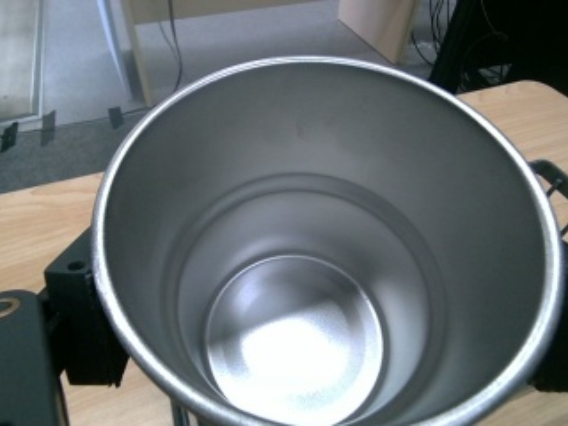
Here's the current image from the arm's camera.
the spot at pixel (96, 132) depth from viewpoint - 143 cm
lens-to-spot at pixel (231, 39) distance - 194 cm
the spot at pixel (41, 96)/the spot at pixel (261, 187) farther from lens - the spot at pixel (41, 96)
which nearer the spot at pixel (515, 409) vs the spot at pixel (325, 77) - the spot at pixel (325, 77)
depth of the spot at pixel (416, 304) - 10 cm
